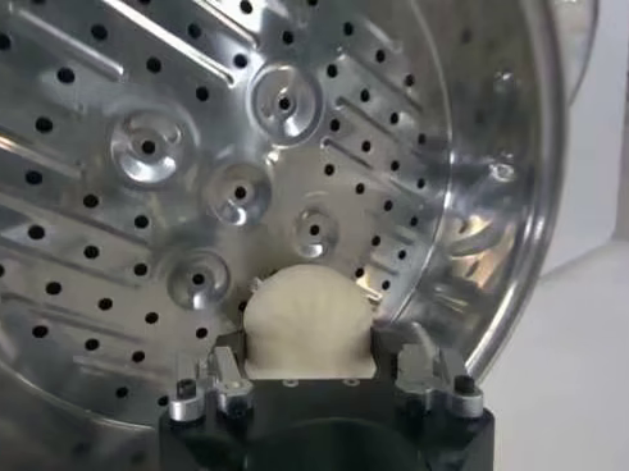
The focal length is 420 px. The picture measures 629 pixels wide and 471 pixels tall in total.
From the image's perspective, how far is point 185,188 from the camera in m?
0.208

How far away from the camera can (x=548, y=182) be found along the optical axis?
22.3 cm

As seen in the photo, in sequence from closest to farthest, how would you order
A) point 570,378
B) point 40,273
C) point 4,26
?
point 4,26
point 40,273
point 570,378

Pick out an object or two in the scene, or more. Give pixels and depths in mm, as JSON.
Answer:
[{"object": "perforated tray", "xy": [135, 167], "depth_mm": 195}]

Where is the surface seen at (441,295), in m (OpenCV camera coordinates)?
(0.080, 0.038, 0.273)

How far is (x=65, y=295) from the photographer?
0.195 m

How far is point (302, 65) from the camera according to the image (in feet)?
0.725

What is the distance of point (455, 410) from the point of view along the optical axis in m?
0.150

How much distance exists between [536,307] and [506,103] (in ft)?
1.321

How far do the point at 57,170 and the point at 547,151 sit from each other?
234 mm

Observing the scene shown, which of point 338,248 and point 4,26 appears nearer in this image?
point 4,26

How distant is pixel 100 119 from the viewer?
0.600 feet

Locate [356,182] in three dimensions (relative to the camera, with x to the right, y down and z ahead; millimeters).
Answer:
(25, -31, 254)

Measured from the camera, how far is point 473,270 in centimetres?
25.8

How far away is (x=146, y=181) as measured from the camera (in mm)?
199

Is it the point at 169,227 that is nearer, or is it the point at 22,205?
the point at 22,205

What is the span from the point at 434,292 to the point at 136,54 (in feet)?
0.712

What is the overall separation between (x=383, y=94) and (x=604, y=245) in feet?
1.844
